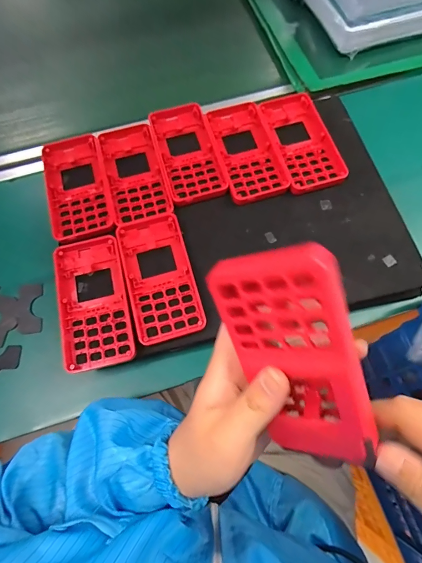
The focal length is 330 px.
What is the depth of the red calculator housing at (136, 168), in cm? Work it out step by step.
Edges: (125, 127), (146, 220)
Actual size ≈ 10.4 cm
Size in pixels = √((146 - 125)² + (220 - 127)²) = 95 px
Distance = focal length × actual size / size in pixels = 330 × 10.4 / 95 = 36.1 cm
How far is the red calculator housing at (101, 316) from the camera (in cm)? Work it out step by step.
Edges: (81, 241), (101, 368)
Actual size ≈ 12.1 cm
Size in pixels = √((101 - 81)² + (368 - 241)²) = 129 px
Distance = focal length × actual size / size in pixels = 330 × 12.1 / 129 = 31.0 cm
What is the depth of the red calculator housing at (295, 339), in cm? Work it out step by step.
Edges: (302, 243), (353, 465)
Actual size ≈ 12.0 cm
Size in pixels = √((353 - 302)² + (465 - 243)²) = 228 px
Distance = focal length × actual size / size in pixels = 330 × 12.0 / 228 = 17.4 cm
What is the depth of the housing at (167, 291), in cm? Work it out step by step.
Edges: (145, 221), (175, 338)
Actual size ≈ 11.7 cm
Size in pixels = √((175 - 145)² + (338 - 221)²) = 121 px
Distance = focal length × actual size / size in pixels = 330 × 11.7 / 121 = 31.9 cm
